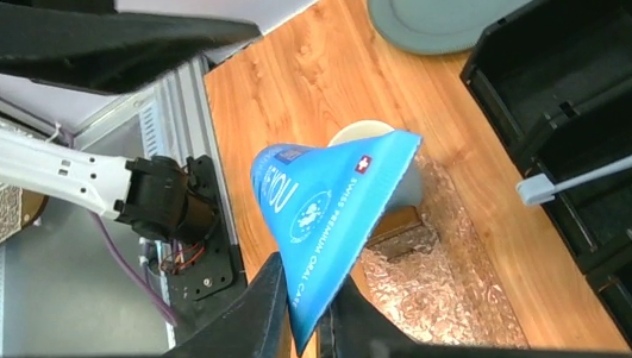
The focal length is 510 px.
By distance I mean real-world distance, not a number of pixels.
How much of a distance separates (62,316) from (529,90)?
71.2 centimetres

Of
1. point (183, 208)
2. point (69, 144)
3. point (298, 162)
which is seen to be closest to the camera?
point (298, 162)

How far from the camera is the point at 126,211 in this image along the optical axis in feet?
1.774

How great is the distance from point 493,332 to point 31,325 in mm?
693

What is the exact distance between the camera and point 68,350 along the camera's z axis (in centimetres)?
72.3

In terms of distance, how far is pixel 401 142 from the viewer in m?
0.117

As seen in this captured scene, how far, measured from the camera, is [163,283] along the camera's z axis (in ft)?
2.237

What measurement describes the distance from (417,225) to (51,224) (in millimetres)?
658

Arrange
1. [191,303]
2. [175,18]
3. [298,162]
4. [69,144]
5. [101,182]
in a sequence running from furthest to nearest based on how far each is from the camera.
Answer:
1. [69,144]
2. [191,303]
3. [101,182]
4. [175,18]
5. [298,162]

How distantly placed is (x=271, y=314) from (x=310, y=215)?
39mm

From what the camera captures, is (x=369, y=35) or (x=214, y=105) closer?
(x=369, y=35)

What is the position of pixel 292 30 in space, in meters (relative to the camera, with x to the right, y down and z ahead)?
(-0.035, -0.214, 0.747)

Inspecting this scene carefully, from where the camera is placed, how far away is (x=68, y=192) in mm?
519

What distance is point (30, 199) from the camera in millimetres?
846

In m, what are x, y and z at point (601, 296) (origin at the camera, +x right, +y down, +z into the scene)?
(0.235, 0.097, 0.420)

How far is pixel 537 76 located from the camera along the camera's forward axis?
549mm

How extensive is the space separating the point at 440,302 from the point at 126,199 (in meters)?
0.347

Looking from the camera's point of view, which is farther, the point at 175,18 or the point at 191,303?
the point at 191,303

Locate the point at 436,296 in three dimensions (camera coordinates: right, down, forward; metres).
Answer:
(0.120, 0.119, 0.512)

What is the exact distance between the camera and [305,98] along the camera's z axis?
69.0 centimetres

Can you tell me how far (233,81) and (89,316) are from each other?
406 millimetres

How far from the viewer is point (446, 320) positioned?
1.640ft
